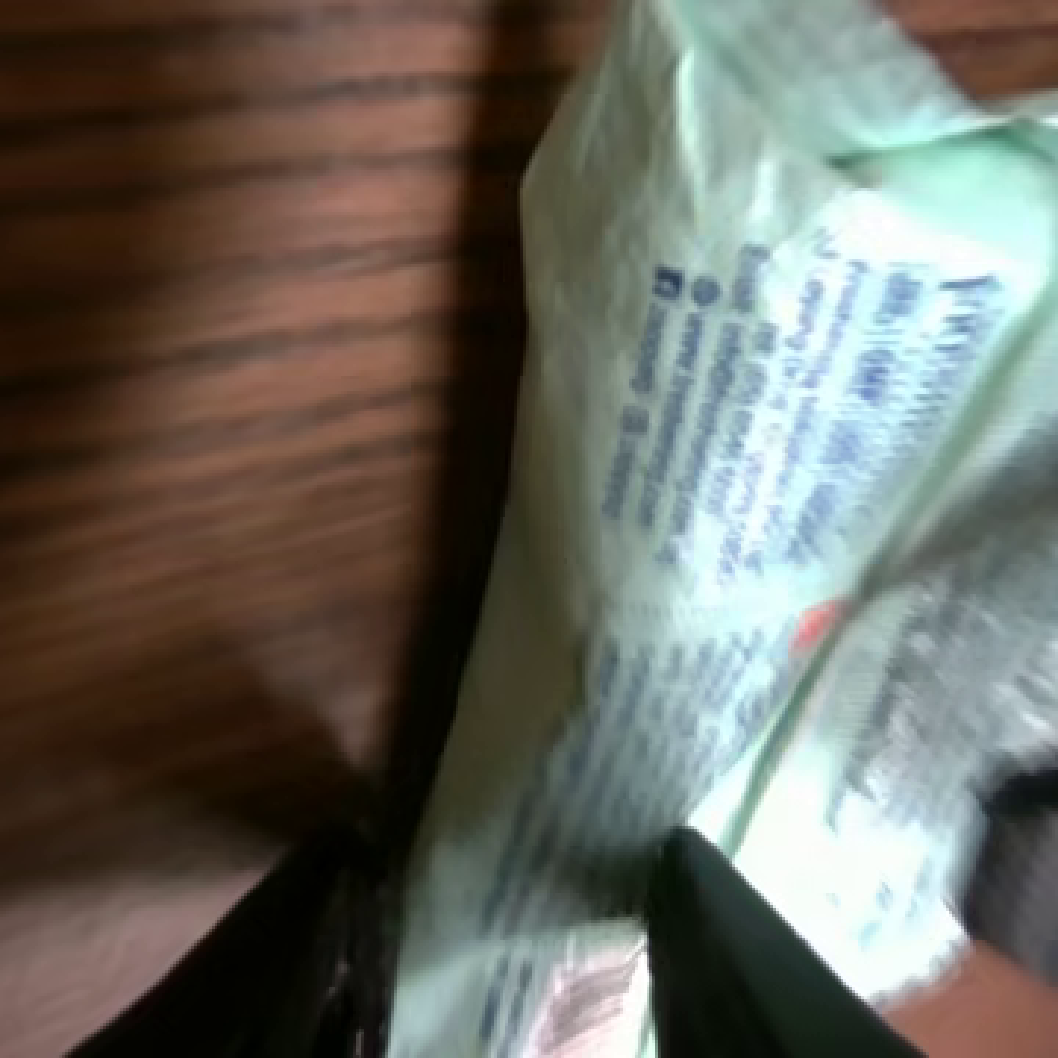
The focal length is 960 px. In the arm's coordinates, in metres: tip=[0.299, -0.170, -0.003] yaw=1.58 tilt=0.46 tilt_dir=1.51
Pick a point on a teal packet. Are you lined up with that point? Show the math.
Teal packet: pixel (927, 312)
Going straight down, the gripper lands at: (499, 869)
Gap right in the image ≈ 0.019 m
Gap up in the image ≈ 0.060 m
Image right, in the arm's axes = (cos(yaw), sin(yaw)) = (cos(1.58), sin(1.58)) = (-0.009, 1.000)
Image up, in the arm's axes = (-sin(yaw), cos(yaw)) = (-1.000, -0.009)
Move = gap right × image right + gap up × image up = 0.019 × (-0.009, 1.000) + 0.060 × (-1.000, -0.009) = (-0.060, 0.018) m
Target = tip + move = (0.299, -0.170) + (-0.060, 0.018) = (0.239, -0.152) m
Length of the move = √((-0.060)² + 0.018²) = 0.063 m
Lined up (within 0.02 m)? 0.063 ≥ 0.02, so no
